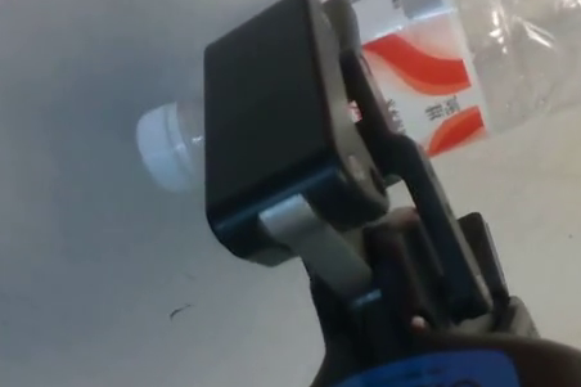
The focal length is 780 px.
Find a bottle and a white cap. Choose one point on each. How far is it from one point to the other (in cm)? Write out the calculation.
Bottle: at (471, 67), depth ~ 24.3 cm
White cap: at (160, 135), depth ~ 28.1 cm
Gap in the image plane ~ 10.5 cm
Depth gap = 28.1 - 24.3 = 3.8 cm
Straight-line distance = sqrt(gap in the image plane**2 + depth gap**2) = sqrt(10.5**2 + 3.8**2) = 11.2 cm
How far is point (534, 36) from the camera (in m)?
0.238
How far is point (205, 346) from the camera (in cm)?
42.3
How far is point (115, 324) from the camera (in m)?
0.406
